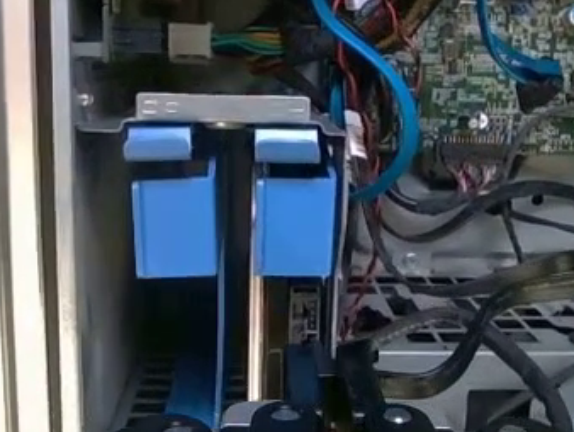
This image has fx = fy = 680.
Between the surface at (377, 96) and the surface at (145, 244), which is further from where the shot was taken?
the surface at (377, 96)
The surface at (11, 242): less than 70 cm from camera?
yes
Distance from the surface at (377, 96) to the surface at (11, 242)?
19.8 cm
